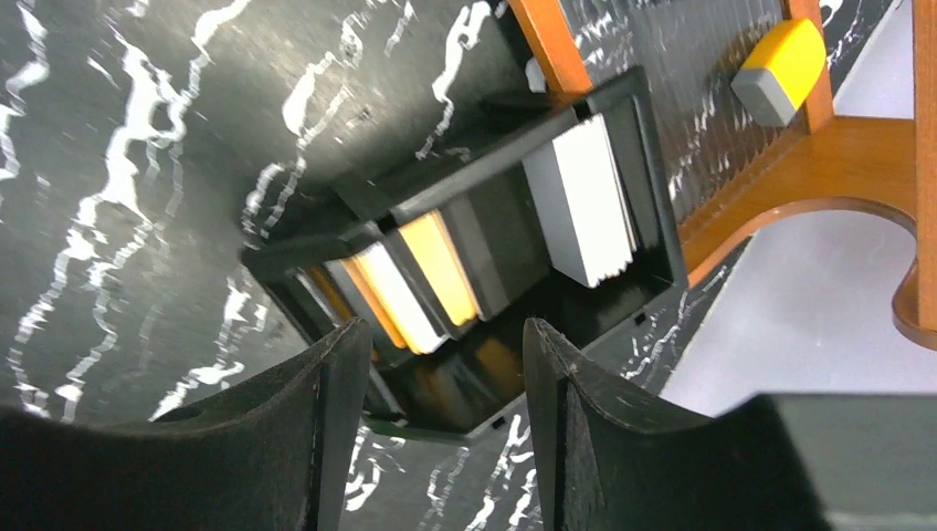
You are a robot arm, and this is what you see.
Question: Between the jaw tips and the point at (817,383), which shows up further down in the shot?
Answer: The point at (817,383)

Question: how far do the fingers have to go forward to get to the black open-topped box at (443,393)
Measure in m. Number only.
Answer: 0.027

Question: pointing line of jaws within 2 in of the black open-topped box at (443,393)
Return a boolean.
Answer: False

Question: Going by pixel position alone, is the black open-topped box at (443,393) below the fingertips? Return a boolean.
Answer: True

